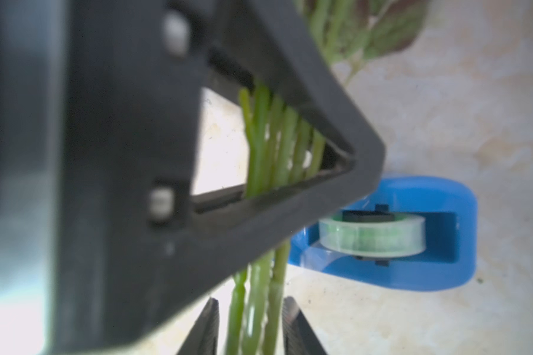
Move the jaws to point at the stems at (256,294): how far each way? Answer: 1 mm right and 30 mm up
